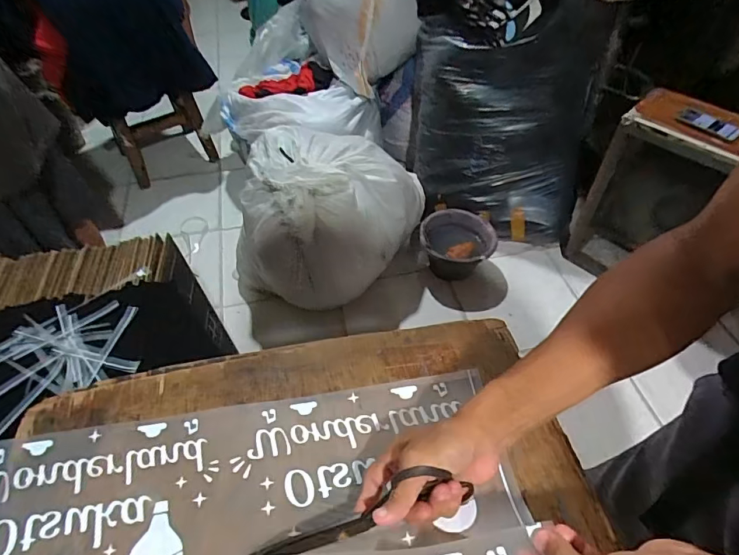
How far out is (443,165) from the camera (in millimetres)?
1698

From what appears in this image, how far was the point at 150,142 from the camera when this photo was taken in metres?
2.32

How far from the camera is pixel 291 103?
1.74 meters

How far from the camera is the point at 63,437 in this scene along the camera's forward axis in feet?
1.67

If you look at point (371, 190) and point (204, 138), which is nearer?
point (371, 190)

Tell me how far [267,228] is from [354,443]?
0.93m

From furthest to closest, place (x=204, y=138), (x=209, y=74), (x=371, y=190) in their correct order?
(x=204, y=138) > (x=209, y=74) > (x=371, y=190)

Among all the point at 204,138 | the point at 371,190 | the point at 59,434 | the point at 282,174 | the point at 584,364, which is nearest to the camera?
the point at 584,364

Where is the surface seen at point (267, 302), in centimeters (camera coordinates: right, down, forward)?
(-36.0, 8.7, 159.6)

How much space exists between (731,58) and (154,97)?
7.753ft

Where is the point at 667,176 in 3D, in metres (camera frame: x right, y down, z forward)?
(0.933, -0.315, 1.423)

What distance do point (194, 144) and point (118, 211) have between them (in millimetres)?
555

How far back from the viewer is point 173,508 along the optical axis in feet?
1.52

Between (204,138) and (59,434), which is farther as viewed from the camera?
(204,138)

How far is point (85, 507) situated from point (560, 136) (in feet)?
5.80

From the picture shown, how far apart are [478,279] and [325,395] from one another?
1.25 metres

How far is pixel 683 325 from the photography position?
0.36 meters

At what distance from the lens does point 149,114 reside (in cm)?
215.0

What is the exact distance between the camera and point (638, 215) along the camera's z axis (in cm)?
156.2

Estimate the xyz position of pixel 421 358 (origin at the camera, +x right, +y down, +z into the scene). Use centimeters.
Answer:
(6.6, 10.4, 58.0)

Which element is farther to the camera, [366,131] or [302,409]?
[366,131]

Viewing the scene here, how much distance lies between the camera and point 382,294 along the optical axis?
5.296 feet

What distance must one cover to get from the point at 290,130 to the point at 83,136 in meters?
1.54
